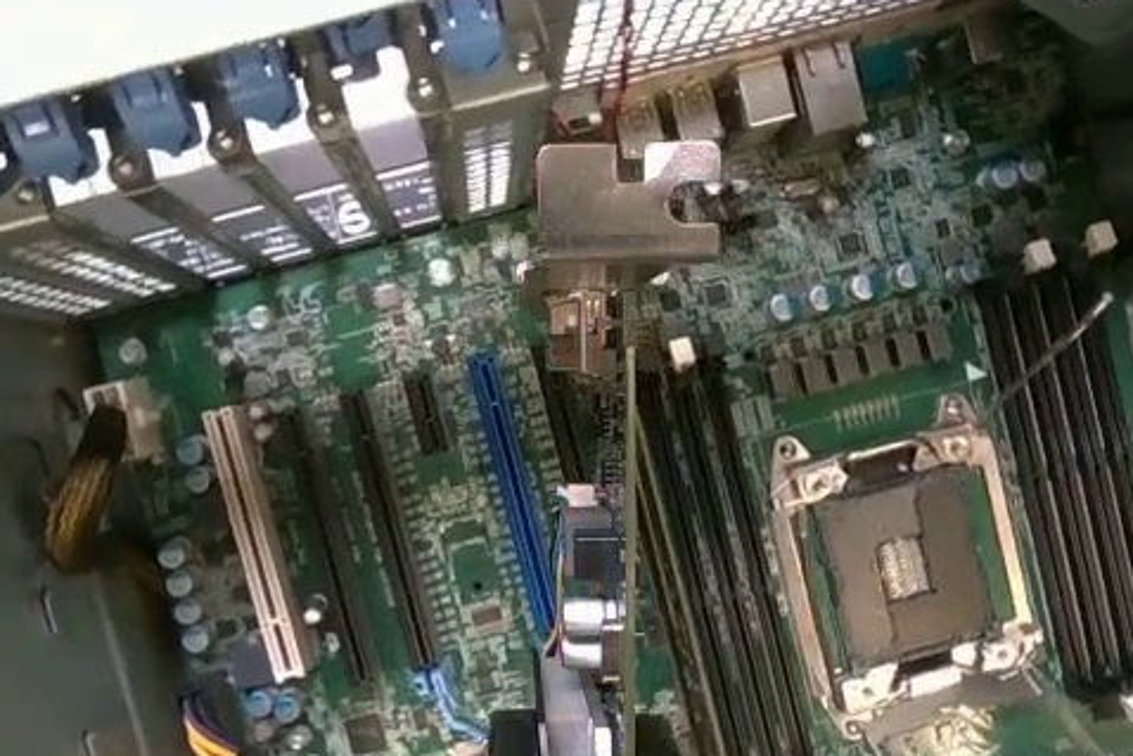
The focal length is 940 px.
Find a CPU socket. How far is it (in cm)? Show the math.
Location: (909, 603)
Edge pixels: (872, 449), (932, 691)
Span in the image = √((932 − 872)² + (691 − 449)²) = 249 px
Physical span ≈ 7.9 cm
Depth = focal length × physical span / span in the image = 940 × 7.9 / 249 = 29.8 cm
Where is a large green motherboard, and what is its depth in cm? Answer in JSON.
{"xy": [847, 323], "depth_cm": 29.7}
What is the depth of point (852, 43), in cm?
27.0
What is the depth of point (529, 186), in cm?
27.4
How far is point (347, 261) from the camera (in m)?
0.294
